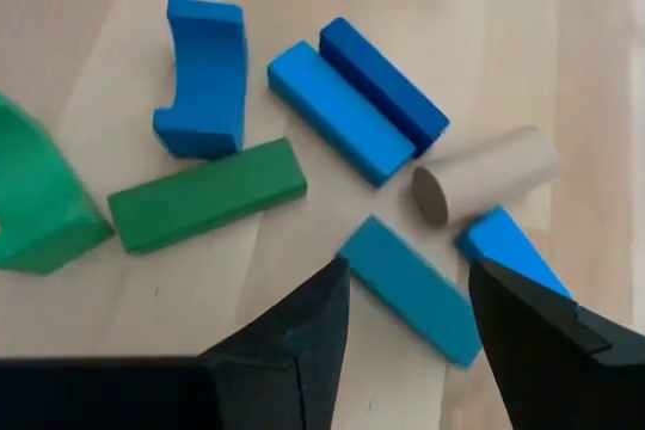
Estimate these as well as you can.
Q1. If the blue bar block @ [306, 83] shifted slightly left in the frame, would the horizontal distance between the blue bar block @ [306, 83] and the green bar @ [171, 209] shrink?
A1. Yes.

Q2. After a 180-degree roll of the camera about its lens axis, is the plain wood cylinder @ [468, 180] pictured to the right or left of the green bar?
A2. Left.

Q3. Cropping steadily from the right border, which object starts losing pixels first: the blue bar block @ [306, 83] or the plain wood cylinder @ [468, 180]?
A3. The plain wood cylinder.

